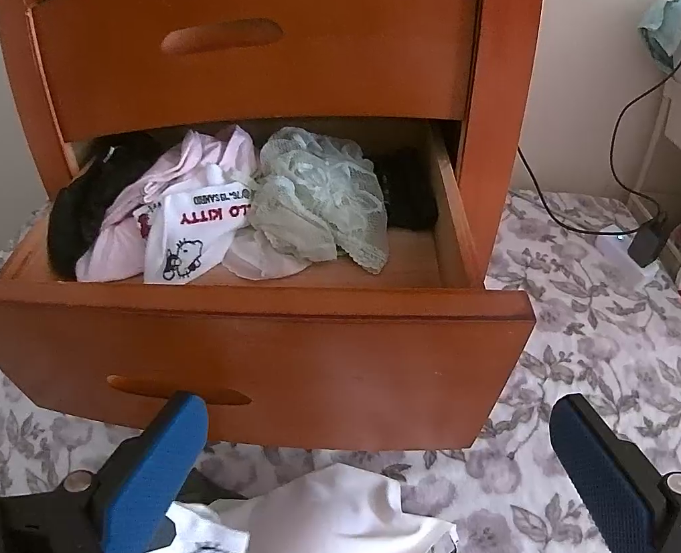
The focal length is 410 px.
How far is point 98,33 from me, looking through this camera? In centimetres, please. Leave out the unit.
25.4

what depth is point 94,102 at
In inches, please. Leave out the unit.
11.8

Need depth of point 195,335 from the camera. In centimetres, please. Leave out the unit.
18.5

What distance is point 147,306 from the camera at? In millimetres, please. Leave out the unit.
176

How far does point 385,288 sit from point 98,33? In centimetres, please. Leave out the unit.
32.1

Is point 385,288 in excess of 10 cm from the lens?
Yes.

